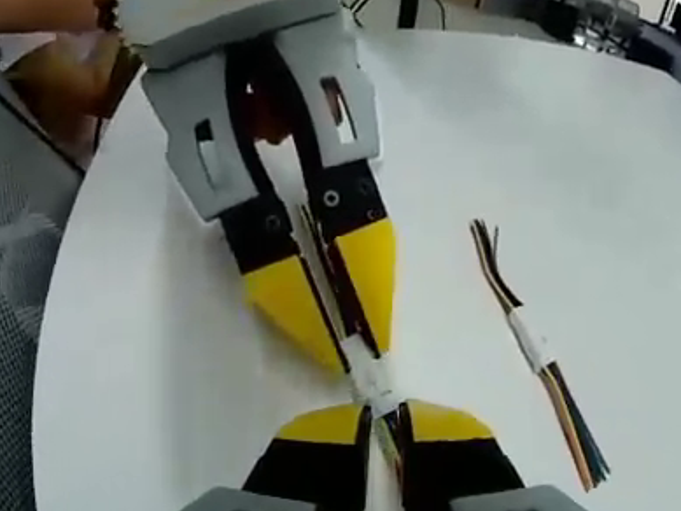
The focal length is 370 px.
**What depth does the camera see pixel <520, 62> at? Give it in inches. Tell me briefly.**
The z-distance from the camera to pixel <520, 62> is 16.9in.

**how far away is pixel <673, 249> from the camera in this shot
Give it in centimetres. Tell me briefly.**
Pixel <673, 249> appears at a camera distance of 20.1cm.

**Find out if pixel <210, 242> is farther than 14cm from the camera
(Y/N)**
Y

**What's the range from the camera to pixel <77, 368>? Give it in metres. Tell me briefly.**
From the viewpoint of this photo, pixel <77, 368> is 0.149m away.

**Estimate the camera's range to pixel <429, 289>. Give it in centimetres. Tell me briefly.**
Pixel <429, 289> sits 18.3cm from the camera.

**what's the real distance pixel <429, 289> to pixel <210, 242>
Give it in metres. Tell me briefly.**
The distance separating pixel <429, 289> and pixel <210, 242> is roughly 0.124m.

